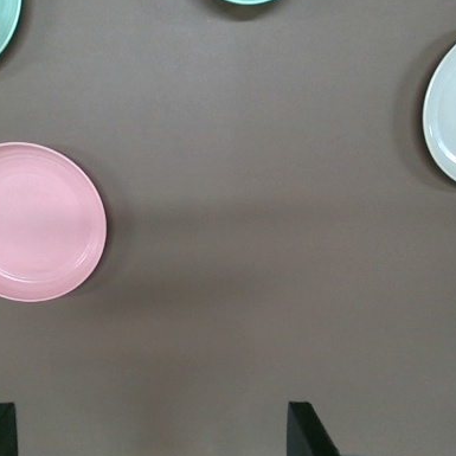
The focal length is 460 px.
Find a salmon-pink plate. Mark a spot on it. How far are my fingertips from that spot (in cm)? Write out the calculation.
Where the fingertips would meet: pixel (153, 411), depth ≈ 16.4 cm
Salmon-pink plate: pixel (23, 222), depth ≈ 57.2 cm
Ahead = object depth − fingertip depth = 57.2 − 16.4 = 40.8 cm
Right of the fingertips ≈ -18.9 cm
Down from the fingertips ≈ -8.3 cm
Total distance = √(ahead² + right² + down²) = √(40.8² + (-18.9)² + (-8.3)²) = 45.7 cm
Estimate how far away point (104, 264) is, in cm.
59.2
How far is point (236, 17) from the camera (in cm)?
51.9
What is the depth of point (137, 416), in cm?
65.1
